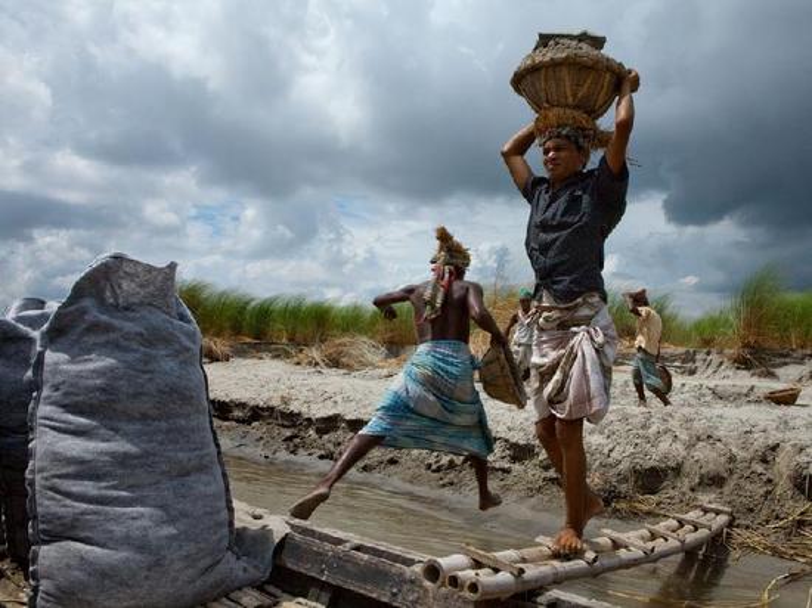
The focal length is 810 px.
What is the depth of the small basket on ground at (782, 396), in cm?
869.5
